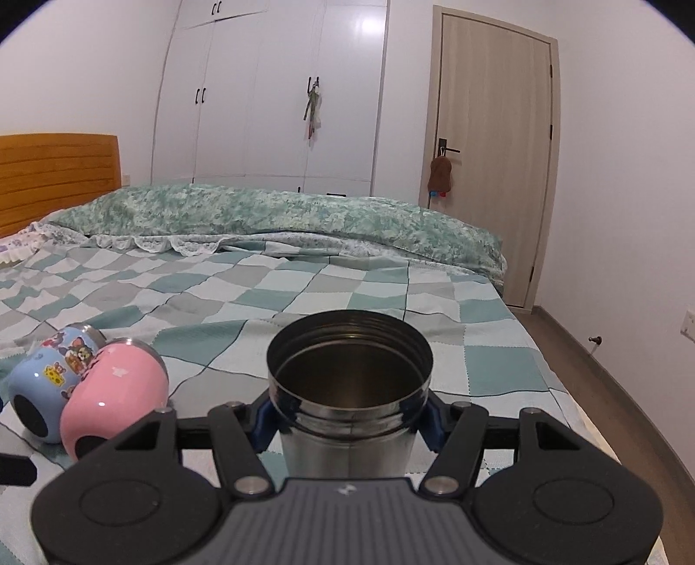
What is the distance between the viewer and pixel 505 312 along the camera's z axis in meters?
0.539

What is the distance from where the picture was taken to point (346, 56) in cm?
162.4

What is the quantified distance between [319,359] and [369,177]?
2.001m

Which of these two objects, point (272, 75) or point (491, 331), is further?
point (272, 75)

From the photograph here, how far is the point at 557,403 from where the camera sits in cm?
28.8

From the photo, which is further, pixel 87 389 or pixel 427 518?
pixel 87 389

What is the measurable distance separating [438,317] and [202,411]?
36.7cm

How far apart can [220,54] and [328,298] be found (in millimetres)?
2358

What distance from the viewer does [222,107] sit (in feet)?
5.996

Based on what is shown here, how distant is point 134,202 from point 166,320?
0.930 metres

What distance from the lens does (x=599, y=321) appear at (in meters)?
1.320

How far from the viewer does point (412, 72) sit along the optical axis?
162.1 centimetres

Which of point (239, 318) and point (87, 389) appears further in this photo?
point (239, 318)

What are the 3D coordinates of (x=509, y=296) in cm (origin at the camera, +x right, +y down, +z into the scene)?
(112.8, -12.1, 207.6)

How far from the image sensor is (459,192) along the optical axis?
1881 mm

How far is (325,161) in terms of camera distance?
1.915 meters

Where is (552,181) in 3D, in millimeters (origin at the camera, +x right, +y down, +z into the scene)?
(1385, -896, 1742)

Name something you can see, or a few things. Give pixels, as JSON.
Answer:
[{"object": "steel cup", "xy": [349, 391]}]
